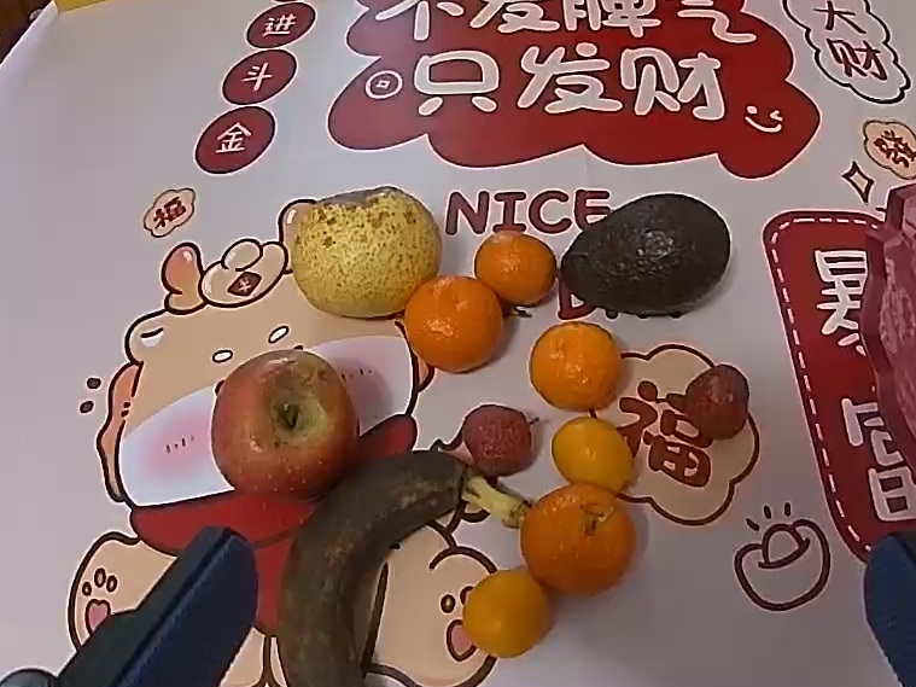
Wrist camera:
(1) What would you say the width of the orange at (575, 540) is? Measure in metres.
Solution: Around 0.044 m, I'd say.
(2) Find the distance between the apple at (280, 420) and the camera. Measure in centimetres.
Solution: Looks like 28.0 cm.
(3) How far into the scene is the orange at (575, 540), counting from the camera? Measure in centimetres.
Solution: 27.1 cm, roughly.
